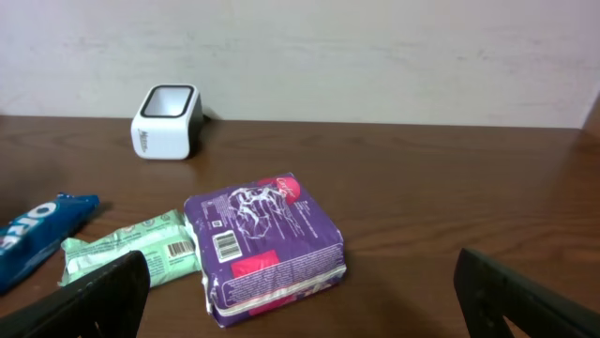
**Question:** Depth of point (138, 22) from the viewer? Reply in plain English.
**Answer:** Around 51.3 cm.

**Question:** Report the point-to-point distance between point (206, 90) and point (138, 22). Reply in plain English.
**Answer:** Roughly 15.5 cm in a straight line.

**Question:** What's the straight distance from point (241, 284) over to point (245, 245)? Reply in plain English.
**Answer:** Looks like 2.9 cm.

